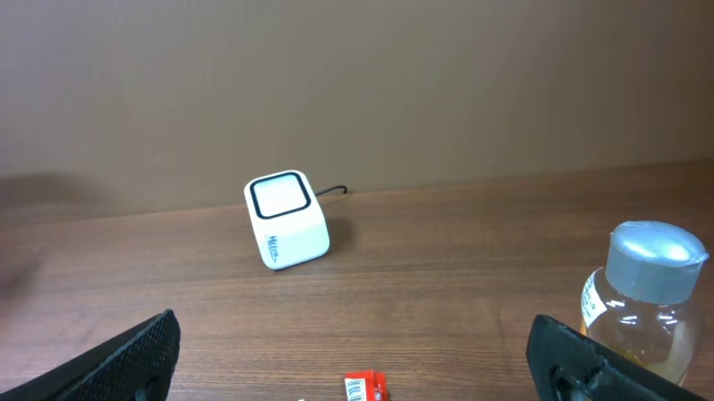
Is the white barcode label @ 355,384 positioned less than 100mm from the arm's fingertips?
Answer: No
